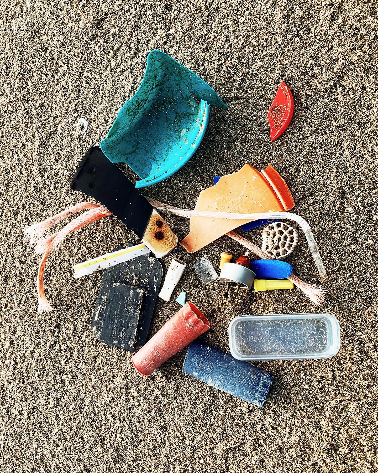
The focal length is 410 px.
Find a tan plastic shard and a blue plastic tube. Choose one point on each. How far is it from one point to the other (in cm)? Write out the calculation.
Tan plastic shard: pixel (232, 200), depth ~ 28.3 cm
Blue plastic tube: pixel (226, 373), depth ~ 27.6 cm
Gap across the image ~ 11.8 cm
Depth gap = 28.3 - 27.6 = 0.7 cm
Straight-line distance = sqrt(gap across the image**2 + depth gap**2) = sqrt(11.8**2 + 0.7**2) = 11.8 cm
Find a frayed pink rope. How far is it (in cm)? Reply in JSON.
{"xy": [58, 238], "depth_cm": 29.6}
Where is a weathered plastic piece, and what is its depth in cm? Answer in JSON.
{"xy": [161, 120], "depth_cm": 29.5}
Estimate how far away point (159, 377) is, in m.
0.29
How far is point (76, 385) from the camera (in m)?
0.30
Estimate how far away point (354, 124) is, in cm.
27.2
